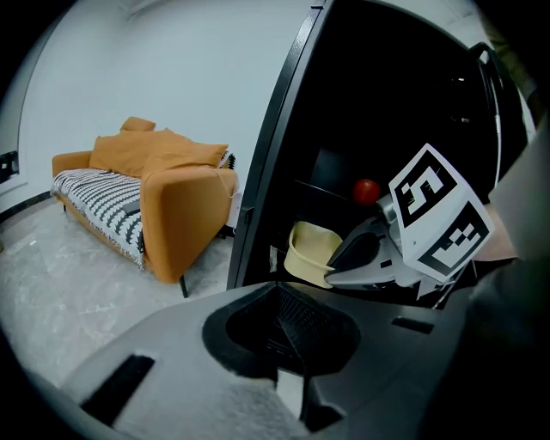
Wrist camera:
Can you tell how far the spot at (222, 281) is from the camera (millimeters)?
About 653 millimeters from the camera.
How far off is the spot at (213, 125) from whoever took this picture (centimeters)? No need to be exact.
That's 70 centimeters.
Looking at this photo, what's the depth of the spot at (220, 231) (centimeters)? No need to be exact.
Close to 100 centimeters.
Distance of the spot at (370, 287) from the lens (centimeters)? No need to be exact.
Somewhere near 12 centimeters.
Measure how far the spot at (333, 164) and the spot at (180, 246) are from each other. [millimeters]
~580 millimeters
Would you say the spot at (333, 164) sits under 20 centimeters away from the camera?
Nope.
